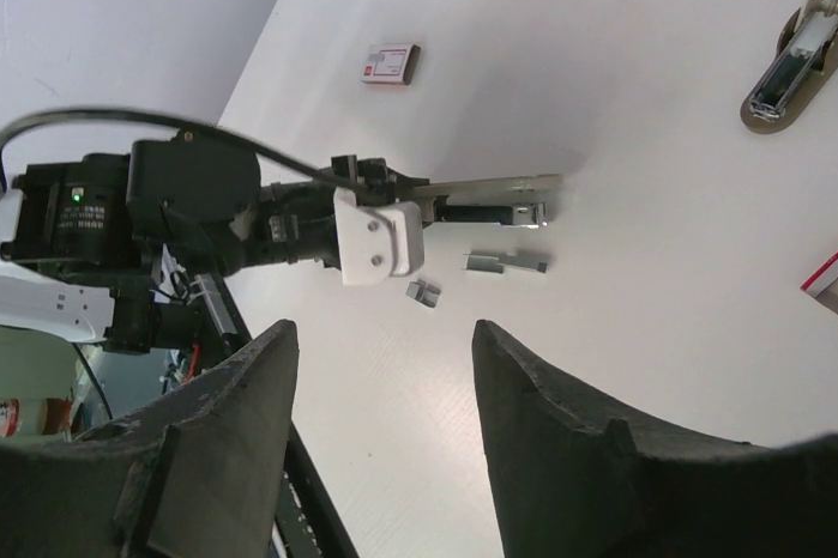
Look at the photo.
> I'd like to know the width of the small box at pixel (391, 61).
About 41 mm
> From where this photo was taken, how far away is the small box at pixel (391, 61)?
About 521 mm
